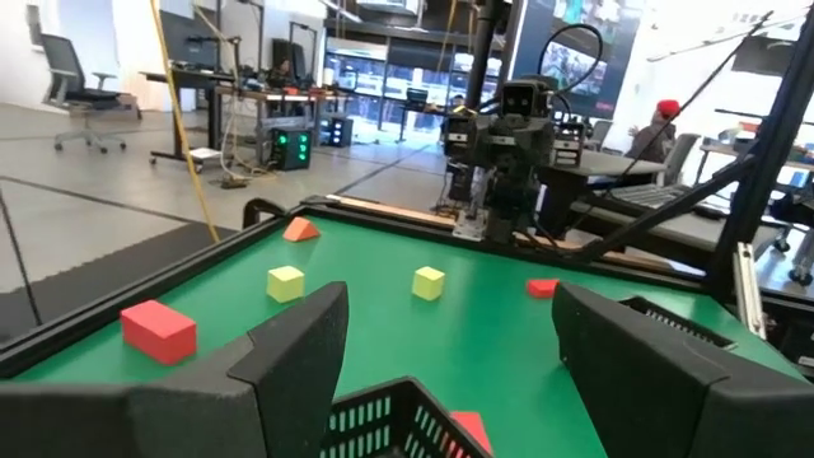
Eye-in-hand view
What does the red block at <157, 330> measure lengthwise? 7.4 centimeters, roughly.
